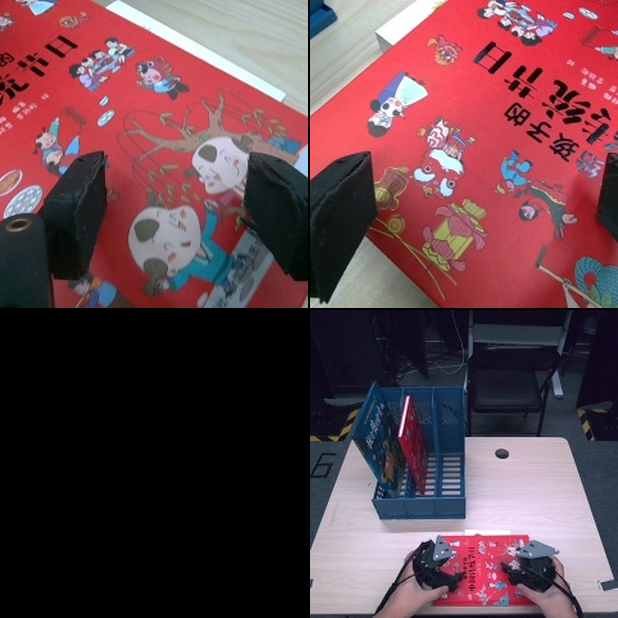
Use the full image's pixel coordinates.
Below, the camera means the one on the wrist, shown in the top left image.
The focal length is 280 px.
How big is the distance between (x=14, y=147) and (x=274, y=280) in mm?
114

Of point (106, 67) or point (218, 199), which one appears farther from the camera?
point (106, 67)

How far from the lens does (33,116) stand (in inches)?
5.04

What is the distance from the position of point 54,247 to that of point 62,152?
0.201 feet

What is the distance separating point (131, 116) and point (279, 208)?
0.250 feet

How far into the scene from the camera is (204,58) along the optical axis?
182 millimetres

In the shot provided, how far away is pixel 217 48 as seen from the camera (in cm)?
19.0

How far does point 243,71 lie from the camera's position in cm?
17.8

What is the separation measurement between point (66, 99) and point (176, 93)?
0.174 feet

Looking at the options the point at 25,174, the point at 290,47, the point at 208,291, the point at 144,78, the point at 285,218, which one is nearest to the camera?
the point at 285,218

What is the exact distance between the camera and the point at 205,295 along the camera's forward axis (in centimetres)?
9.3

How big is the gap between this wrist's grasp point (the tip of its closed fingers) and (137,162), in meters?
0.015

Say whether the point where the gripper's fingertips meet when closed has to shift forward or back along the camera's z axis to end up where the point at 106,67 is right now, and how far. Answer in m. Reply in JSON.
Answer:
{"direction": "forward", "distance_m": 0.030}

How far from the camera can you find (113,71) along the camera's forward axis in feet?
0.464

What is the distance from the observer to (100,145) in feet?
0.396

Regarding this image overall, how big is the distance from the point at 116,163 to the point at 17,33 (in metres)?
0.102

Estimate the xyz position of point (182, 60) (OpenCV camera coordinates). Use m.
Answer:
(0.015, -0.048, 0.145)

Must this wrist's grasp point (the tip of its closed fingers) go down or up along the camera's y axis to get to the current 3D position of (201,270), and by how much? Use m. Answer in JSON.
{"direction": "down", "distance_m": 0.034}

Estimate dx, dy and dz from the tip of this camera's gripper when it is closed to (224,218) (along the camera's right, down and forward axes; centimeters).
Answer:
(1.9, 1.8, -0.7)

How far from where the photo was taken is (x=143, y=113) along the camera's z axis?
0.129m

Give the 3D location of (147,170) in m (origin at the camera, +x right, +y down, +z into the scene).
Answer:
(-0.003, 0.007, 0.115)

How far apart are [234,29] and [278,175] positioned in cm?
15.7

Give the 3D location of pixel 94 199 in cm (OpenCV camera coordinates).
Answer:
(-1.7, 1.3, 7.8)

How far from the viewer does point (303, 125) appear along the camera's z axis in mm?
126

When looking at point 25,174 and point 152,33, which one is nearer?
point 25,174

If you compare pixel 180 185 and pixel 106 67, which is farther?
pixel 106 67

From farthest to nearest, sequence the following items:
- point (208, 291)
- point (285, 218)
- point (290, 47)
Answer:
point (290, 47) > point (208, 291) > point (285, 218)
